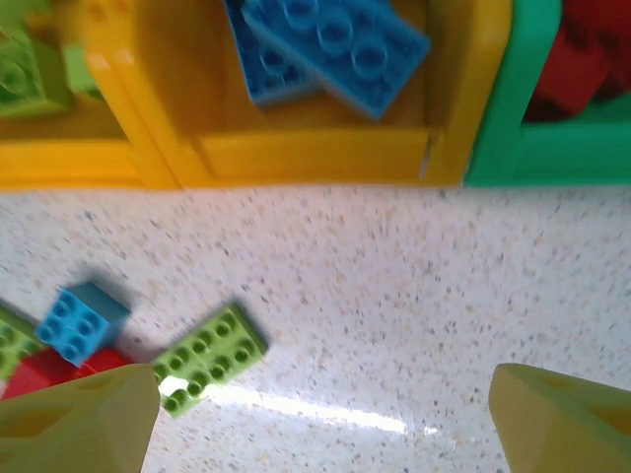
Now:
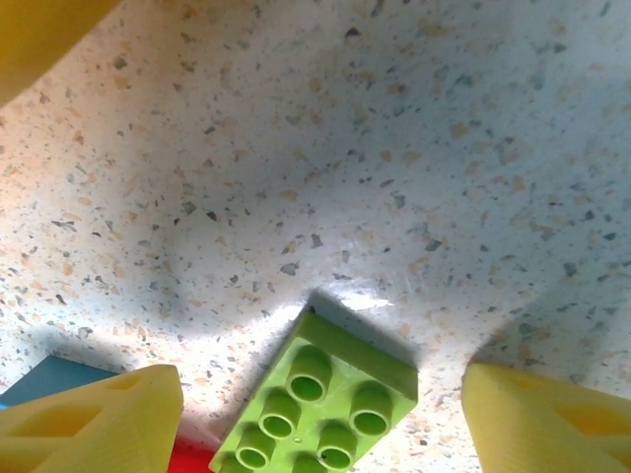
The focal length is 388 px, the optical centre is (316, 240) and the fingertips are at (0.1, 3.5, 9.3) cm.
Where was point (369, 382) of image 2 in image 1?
[247, 340]
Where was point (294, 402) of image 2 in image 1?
[211, 338]
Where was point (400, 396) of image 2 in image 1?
[260, 352]
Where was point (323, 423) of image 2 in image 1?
[218, 357]
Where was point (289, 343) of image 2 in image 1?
[221, 311]
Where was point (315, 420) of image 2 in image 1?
[216, 354]
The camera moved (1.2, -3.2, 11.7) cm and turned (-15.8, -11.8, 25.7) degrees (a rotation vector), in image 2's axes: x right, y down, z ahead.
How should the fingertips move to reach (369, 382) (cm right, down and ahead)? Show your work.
In image 1: (247, 340)
Lens distortion: small
With the camera's turn undone = (247, 340) rotated by (15.8, 11.8, -25.7) degrees = (351, 235)
Parallax in y = 235 − 382 = -147 px
Pixels from centre = 235 − 240 = -5 px
Depth = (focal length × move down − pixels from centre × move ahead) ÷ parallax = (388 × (-3.2) − (-5) × 11.7) ÷ (-147) = (-1241.6 − (-58.5)) ÷ (-147) = -1183.1 ÷ (-147) = 8.0 cm
Right of the camera = (x − centre x) × depth ÷ focal length = (369 − 316) × 8.0 ÷ 388 = 1.1 cm
Down from the camera = (y − centre y) × depth ÷ focal length = (382 − 240) × 8.0 ÷ 388 = 2.9 cm
Offset = (right, down, depth) − fingertips = (1.1, 2.9, 8.0) − (0.1, 3.5, 9.3) = (1.0, -0.6, -1.3) cm
Between the fingers? yes
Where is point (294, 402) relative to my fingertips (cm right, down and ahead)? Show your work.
In image 1: (211, 338)
Lens distortion: small
With the camera's turn undone = (211, 338) rotated by (15.8, 11.8, -25.7) degrees = (320, 247)
Parallax in y = 247 − 402 = -155 px
Pixels from centre = 247 − 240 = 7 px
Depth = (focal length × move down − pixels from centre × move ahead) ÷ parallax = (388 × (-3.2) − 7 × 11.7) ÷ (-155) = (-1241.6 − 81.9) ÷ (-155) = -1323.5 ÷ (-155) = 8.5 cm
Right of the camera = (x − centre x) × depth ÷ focal length = (294 − 316) × 8.5 ÷ 388 = -0.5 cm
Down from the camera = (y − centre y) × depth ÷ focal length = (402 − 240) × 8.5 ÷ 388 = 3.5 cm
Offset = (right, down, depth) − fingertips = (-0.5, 3.5, 8.5) − (0.1, 3.5, 9.3) = (-0.6, 0.0, -0.8) cm
Between the fingers? yes
